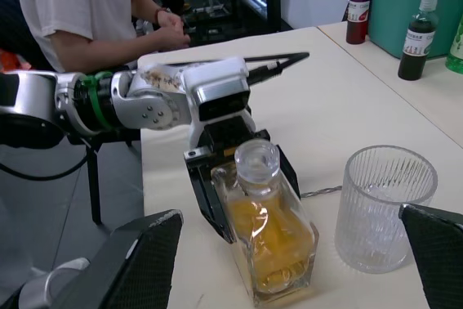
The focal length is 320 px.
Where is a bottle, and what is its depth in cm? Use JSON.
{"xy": [423, 24], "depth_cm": 46.8}
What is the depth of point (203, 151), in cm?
26.8
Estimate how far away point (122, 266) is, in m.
0.065
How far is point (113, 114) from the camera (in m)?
0.327
